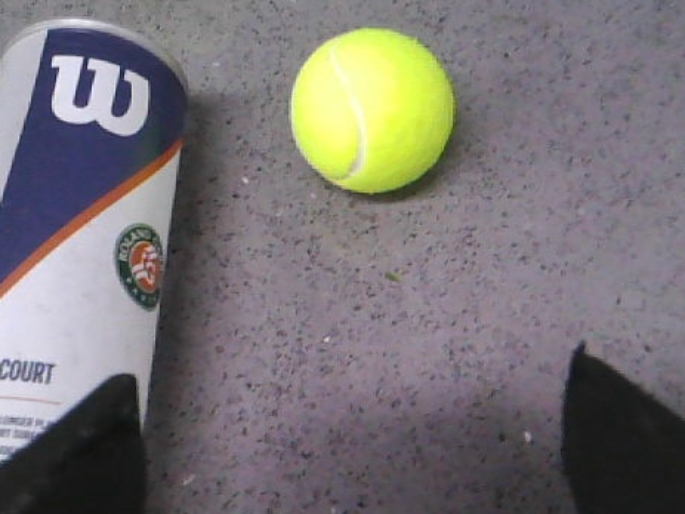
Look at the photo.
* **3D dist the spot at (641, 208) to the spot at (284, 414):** 16.7 centimetres
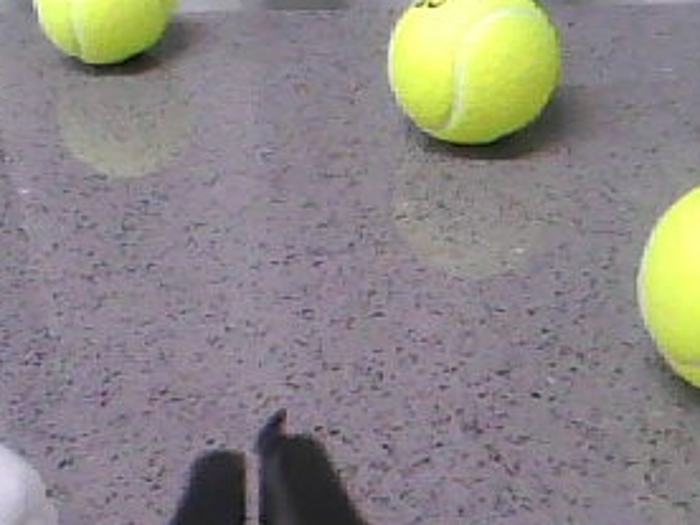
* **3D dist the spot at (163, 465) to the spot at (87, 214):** 15.6 centimetres
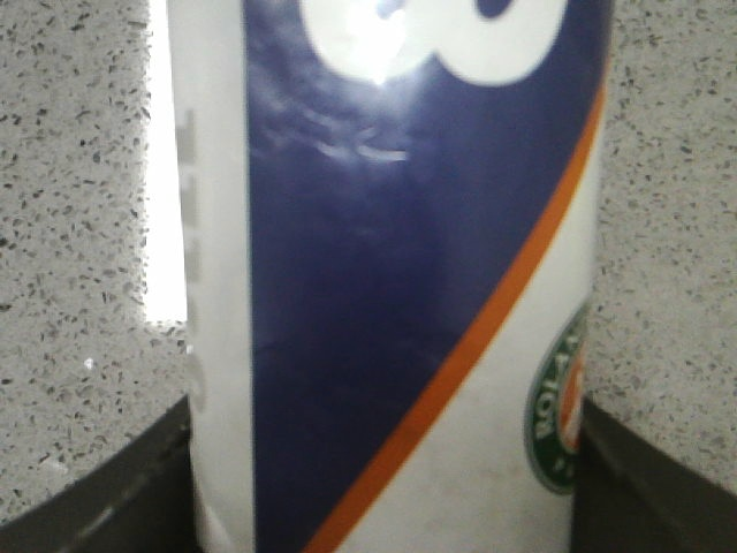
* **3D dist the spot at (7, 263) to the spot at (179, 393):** 5.4 centimetres
